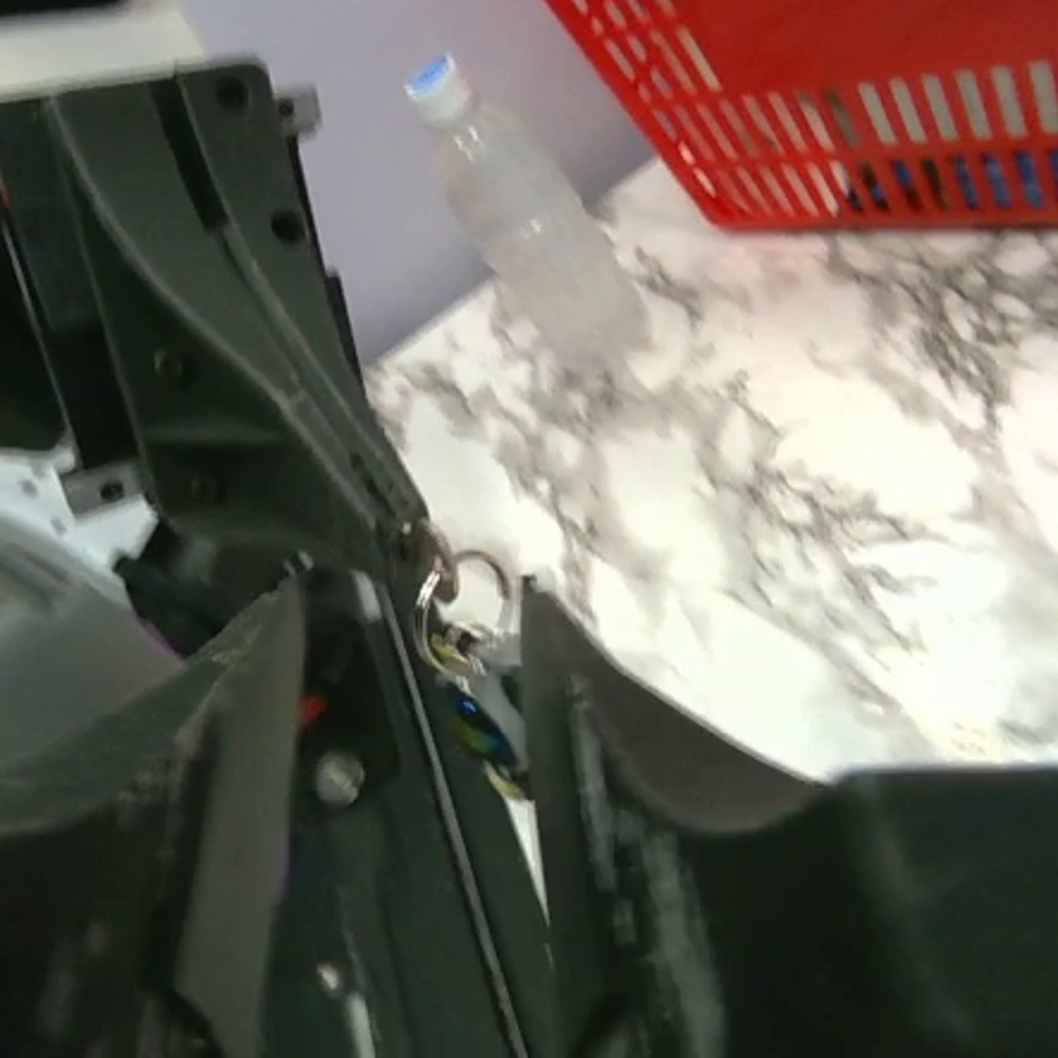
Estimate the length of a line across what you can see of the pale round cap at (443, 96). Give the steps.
Actual size ≈ 3.1 cm
Edge pixels: (425, 67), (456, 118)
Apparent size = √((456 - 425)² + (118 - 67)²) = 60 px
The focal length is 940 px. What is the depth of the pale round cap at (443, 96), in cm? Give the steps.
Depth = focal length × actual size / apparent size = 940 × 3.1 / 60 = 48.6 cm
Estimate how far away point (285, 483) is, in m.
0.195
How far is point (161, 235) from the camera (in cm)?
19.3
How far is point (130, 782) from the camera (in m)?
0.077
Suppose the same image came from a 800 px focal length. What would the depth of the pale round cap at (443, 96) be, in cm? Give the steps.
Depth = focal length × actual size / apparent size = 800 × 3.1 / 60 = 41.3 cm
